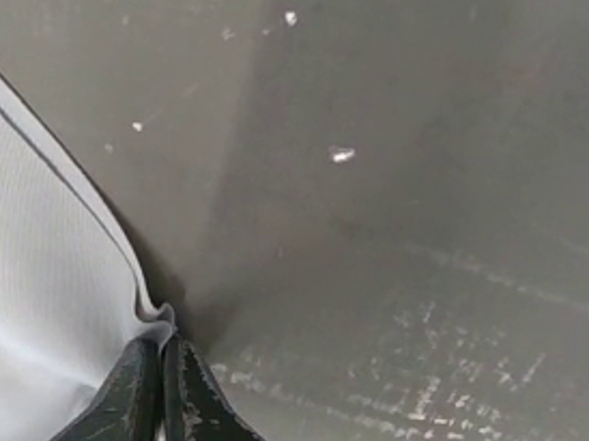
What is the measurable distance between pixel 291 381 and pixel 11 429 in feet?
0.216

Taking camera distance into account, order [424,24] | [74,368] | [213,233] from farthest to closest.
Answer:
[74,368], [213,233], [424,24]

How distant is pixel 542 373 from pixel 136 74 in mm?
75

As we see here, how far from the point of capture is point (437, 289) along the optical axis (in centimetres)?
12.8

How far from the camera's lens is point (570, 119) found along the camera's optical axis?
0.108 meters

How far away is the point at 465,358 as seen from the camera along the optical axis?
0.134m

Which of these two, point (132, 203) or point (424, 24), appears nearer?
point (424, 24)

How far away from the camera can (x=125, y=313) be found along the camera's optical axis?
0.143 m

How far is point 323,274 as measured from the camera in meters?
0.131

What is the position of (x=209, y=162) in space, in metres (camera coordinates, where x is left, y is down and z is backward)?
(0.013, -0.008, -0.124)

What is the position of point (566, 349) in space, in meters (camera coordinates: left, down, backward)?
(-0.039, 0.019, -0.129)

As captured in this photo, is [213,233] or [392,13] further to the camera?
[213,233]

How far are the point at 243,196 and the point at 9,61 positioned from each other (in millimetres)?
40

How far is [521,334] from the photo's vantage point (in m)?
0.129

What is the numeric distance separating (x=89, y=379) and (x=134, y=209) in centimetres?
4.1

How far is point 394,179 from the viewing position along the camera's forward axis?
0.119 m

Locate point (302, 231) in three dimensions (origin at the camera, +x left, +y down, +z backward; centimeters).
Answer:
(-0.1, 0.2, -12.7)

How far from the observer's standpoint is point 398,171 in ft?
0.386

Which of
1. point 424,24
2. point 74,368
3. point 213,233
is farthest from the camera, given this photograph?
point 74,368

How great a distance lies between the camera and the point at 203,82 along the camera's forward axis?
11.6 centimetres

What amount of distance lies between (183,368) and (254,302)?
0.80 inches

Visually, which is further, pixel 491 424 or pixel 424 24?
pixel 491 424
